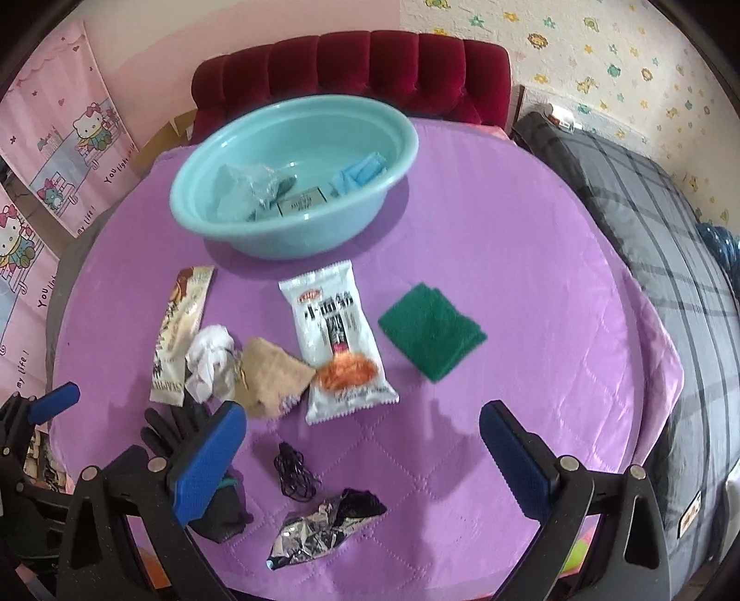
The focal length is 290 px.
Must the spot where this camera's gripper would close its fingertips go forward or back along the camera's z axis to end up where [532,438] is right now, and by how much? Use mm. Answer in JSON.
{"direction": "back", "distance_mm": 51}

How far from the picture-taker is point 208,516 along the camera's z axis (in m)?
0.150

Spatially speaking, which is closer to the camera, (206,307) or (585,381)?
(585,381)

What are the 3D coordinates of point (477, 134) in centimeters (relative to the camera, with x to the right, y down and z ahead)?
(19.6, -32.2, 38.8)

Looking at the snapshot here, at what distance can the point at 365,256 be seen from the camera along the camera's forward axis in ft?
0.937

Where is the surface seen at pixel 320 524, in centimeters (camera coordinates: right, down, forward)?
(-3.2, 15.0, 16.8)

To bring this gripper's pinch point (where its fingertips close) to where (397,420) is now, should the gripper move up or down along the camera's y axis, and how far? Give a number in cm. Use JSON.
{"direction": "down", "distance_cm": 4.3}

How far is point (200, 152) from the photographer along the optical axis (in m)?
0.262

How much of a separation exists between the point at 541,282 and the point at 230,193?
35.3cm

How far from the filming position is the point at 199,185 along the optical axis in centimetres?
26.4

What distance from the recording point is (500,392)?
216 millimetres

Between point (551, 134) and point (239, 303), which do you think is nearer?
point (239, 303)

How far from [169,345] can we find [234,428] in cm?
19.0

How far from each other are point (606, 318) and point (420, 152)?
0.337m

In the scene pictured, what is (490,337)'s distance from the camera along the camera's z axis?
0.237 meters

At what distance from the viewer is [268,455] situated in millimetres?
211

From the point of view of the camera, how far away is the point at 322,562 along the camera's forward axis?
0.168 m

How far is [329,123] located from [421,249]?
0.224 m

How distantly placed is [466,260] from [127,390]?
40.2cm

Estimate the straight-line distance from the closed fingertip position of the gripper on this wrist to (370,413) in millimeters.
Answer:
98

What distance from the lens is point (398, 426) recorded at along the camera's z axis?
0.214m

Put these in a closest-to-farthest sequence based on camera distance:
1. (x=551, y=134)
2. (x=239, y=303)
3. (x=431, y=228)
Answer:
(x=239, y=303)
(x=431, y=228)
(x=551, y=134)

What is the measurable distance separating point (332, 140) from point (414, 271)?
0.227 m

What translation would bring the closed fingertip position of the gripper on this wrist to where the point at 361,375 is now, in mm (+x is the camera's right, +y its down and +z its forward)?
(-4, 6, 86)

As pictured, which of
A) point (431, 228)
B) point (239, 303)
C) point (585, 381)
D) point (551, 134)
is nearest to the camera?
point (585, 381)

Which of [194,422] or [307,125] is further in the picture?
[307,125]

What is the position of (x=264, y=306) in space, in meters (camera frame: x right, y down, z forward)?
(-0.100, -0.014, 0.270)
